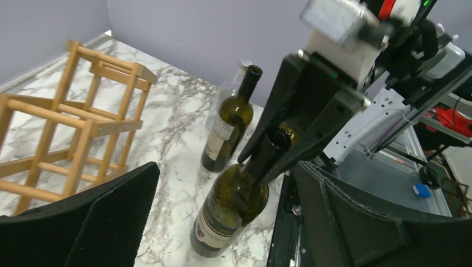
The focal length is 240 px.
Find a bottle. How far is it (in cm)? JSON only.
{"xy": [233, 119], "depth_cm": 47.9}
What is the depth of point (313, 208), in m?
0.12
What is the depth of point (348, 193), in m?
0.09
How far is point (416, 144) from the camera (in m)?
1.02
